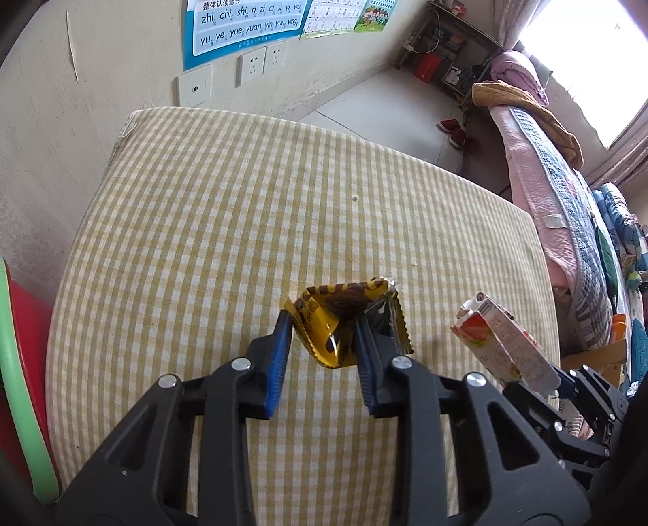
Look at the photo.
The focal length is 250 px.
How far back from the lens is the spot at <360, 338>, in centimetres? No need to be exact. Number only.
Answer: 10
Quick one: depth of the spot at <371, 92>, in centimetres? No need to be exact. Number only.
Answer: 121
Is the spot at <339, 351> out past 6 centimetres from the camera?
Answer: Yes.
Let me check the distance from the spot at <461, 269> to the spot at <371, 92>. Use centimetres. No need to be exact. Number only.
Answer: 140
